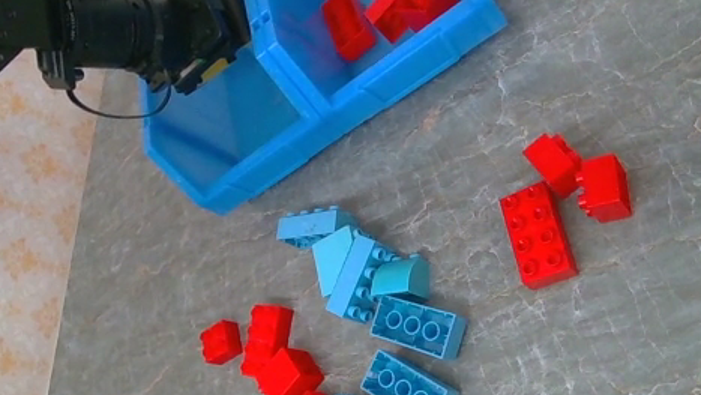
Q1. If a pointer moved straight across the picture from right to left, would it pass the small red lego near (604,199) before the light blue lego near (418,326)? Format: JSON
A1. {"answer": "yes"}

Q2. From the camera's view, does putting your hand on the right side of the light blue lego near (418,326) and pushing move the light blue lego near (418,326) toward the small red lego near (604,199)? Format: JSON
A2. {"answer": "no"}

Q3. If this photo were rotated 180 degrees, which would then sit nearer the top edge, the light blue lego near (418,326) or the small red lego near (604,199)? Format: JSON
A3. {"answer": "the light blue lego"}

